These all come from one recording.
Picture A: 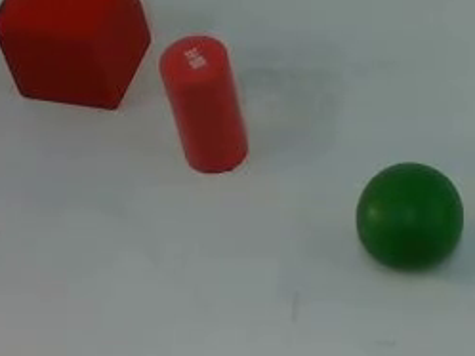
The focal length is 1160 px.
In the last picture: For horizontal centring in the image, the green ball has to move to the left.
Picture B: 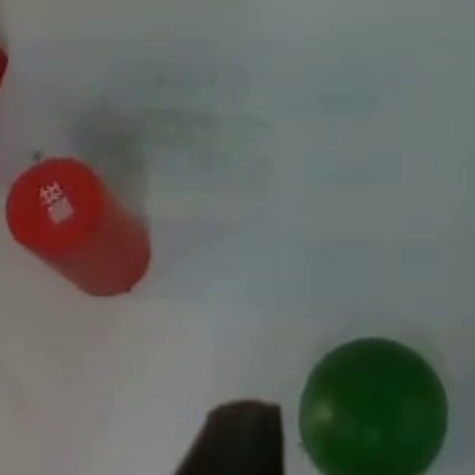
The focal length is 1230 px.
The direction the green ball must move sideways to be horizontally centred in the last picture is left.
